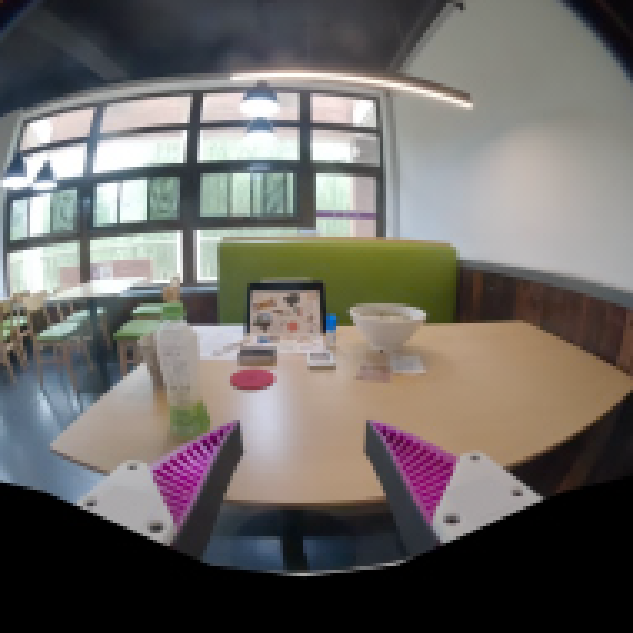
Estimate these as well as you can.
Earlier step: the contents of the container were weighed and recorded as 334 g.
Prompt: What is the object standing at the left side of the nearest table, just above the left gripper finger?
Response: A clear and green bottle

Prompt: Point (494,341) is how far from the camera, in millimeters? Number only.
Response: 773

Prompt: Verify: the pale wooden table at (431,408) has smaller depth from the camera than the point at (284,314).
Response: Yes.

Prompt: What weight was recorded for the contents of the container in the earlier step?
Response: 334 g

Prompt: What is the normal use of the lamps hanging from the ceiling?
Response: They are used to light the room.

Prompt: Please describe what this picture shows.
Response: A two-fingered gripper faces a wooden table holding various items in a room with large windows, green seating and hanging lamps.

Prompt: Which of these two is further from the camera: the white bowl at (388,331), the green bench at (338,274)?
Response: green bench

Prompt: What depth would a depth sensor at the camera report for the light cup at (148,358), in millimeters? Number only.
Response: 494

